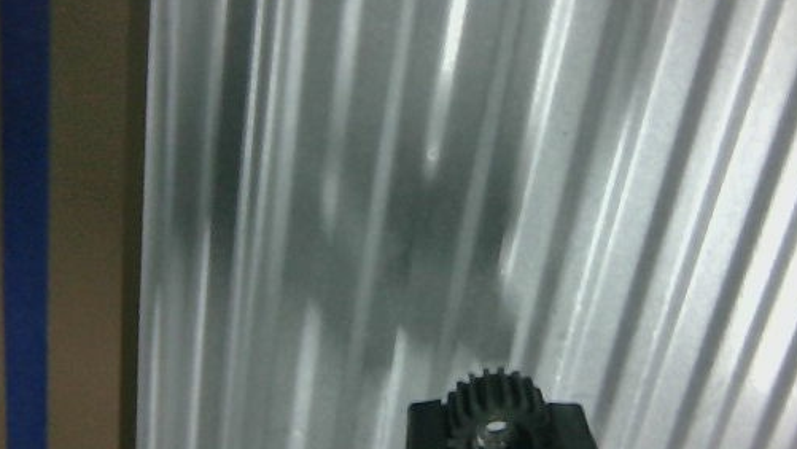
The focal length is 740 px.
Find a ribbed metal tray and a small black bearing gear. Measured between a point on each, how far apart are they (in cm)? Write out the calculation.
Ribbed metal tray: at (559, 91), depth ≈ 14.9 cm
Small black bearing gear: at (498, 422), depth ≈ 14.9 cm
Offset in the image plane ≈ 6.8 cm
Depth offset = 14.9 − 14.9 = 0.0 cm
Straight-line distance = √(offset in the image plane² + depth offset²) = √(6.8² + 0.0²) = 6.8 cm
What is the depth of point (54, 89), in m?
0.150
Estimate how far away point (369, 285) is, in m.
0.163
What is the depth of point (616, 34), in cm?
14.5
